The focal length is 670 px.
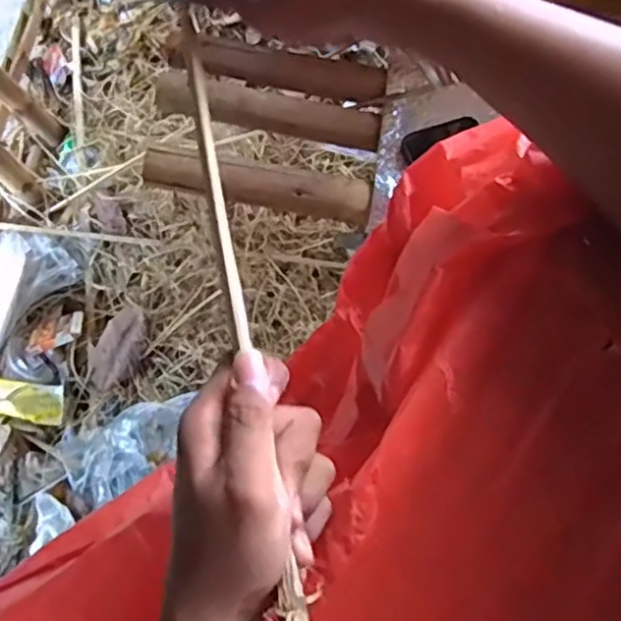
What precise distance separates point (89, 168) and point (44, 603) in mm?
910

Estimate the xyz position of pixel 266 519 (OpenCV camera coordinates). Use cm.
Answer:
(-2.1, 8.9, 31.3)

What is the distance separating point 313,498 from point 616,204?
0.217 m

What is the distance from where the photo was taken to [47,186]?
114.9 centimetres

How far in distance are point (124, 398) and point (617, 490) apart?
0.857m

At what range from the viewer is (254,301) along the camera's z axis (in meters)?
1.131

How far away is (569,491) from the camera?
1.302ft

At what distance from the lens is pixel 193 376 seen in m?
1.108

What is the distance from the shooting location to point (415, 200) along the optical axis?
1.562 ft

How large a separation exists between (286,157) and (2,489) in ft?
2.350

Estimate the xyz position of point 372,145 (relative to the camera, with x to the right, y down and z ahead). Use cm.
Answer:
(6.1, -16.6, 65.7)

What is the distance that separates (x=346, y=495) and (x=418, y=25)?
0.830 feet

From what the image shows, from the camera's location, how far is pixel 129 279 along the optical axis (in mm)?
1129

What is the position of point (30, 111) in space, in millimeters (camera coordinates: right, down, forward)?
(-468, -333, 1045)

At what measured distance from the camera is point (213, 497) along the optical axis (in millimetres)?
313

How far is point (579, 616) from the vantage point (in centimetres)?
38.6

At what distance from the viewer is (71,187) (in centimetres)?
115.3

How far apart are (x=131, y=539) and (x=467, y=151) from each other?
0.321 m
